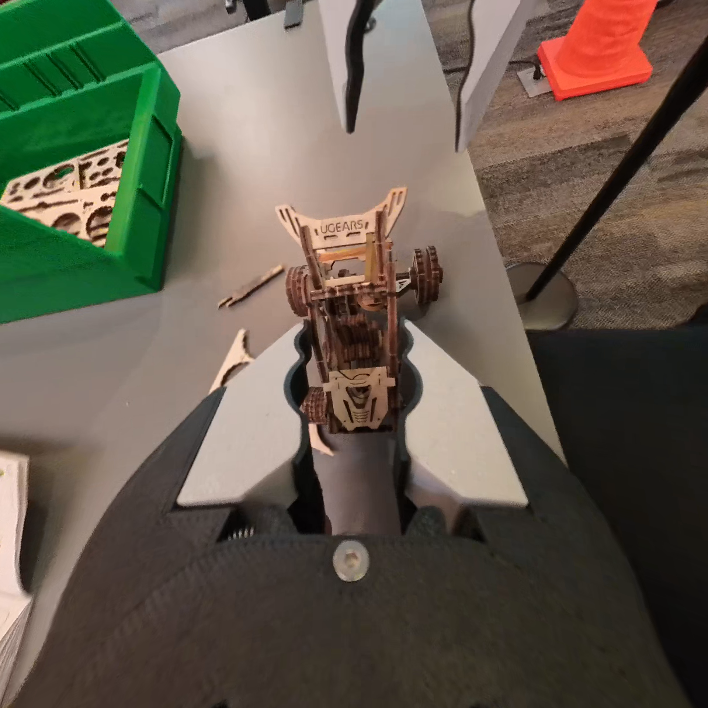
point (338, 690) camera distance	3.7 centimetres.
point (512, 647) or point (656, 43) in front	Point (512, 647).
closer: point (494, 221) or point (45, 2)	Point (45, 2).
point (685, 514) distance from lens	13.7 centimetres.
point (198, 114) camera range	30.5 centimetres.
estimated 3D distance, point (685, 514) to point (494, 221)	102.2 centimetres.
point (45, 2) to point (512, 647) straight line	42.4 centimetres.
